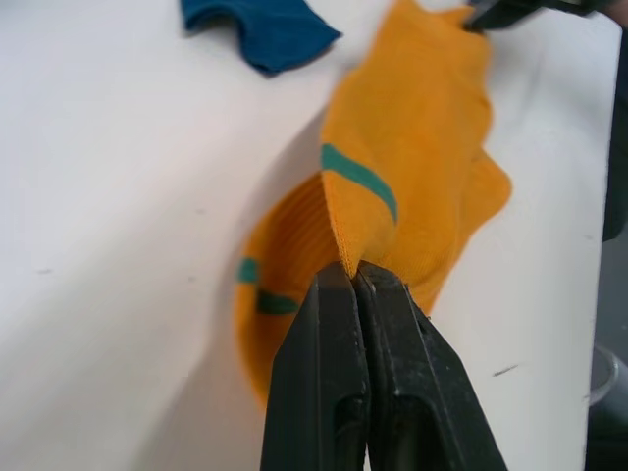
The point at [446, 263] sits 6 in from the camera.
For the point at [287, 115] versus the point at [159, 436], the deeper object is the point at [287, 115].
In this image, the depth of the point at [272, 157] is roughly 7 in.
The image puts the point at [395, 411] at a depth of 2 in.
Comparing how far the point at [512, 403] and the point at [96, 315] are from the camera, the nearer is the point at [96, 315].
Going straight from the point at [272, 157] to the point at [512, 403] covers 6 in.
